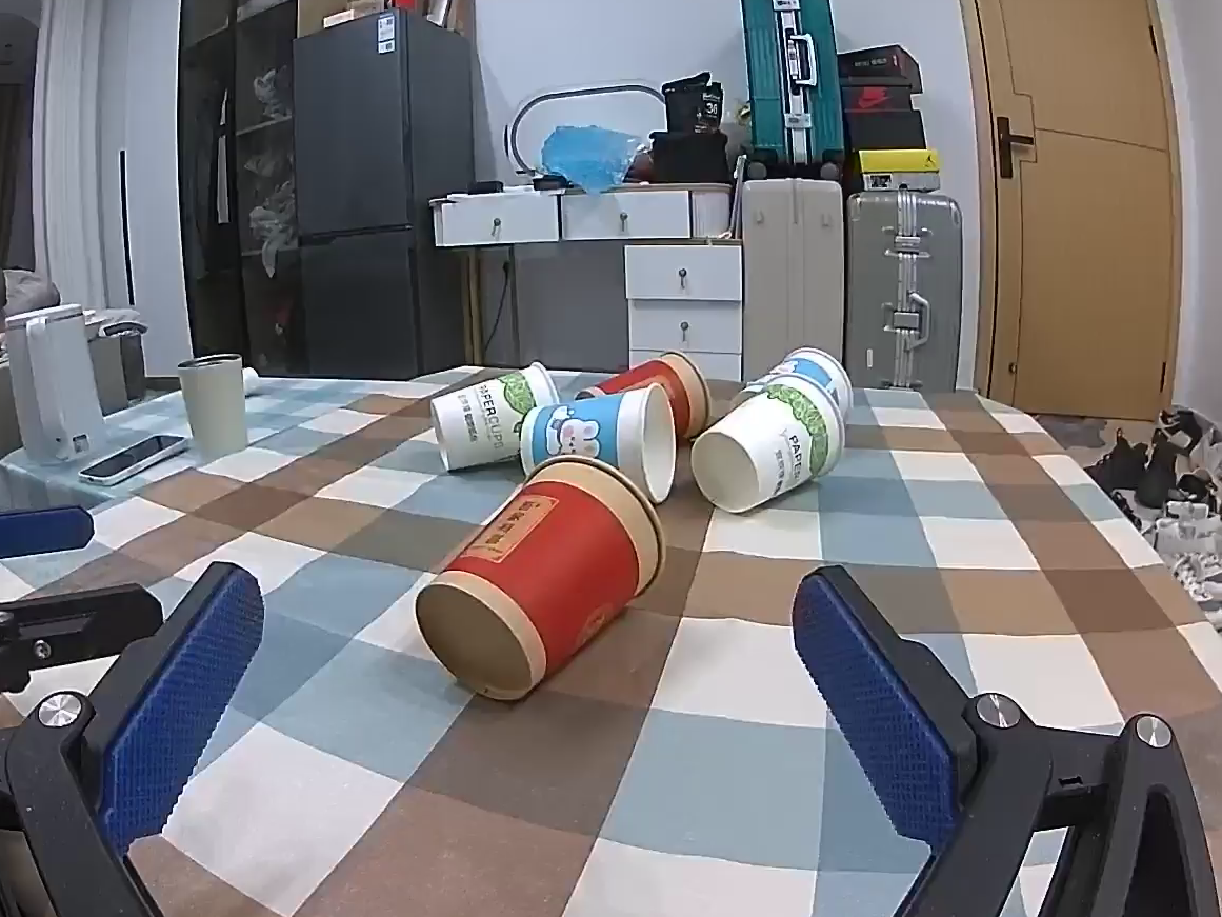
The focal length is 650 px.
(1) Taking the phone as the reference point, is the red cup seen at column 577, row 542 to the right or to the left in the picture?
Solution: right
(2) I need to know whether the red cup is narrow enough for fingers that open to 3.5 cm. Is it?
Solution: no
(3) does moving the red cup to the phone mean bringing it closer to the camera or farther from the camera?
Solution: farther
